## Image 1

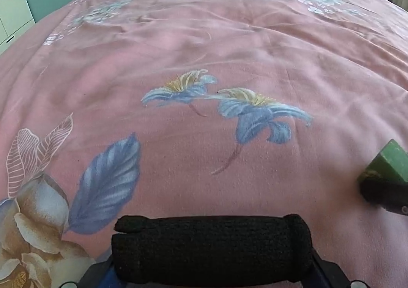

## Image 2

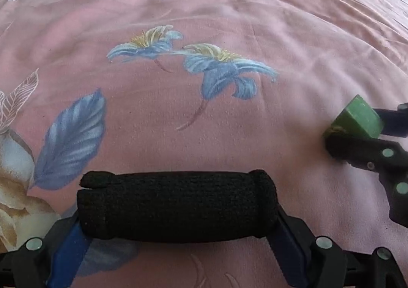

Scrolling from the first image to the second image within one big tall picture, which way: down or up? down
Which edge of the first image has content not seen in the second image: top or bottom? top
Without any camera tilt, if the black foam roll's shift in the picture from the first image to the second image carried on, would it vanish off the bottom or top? top
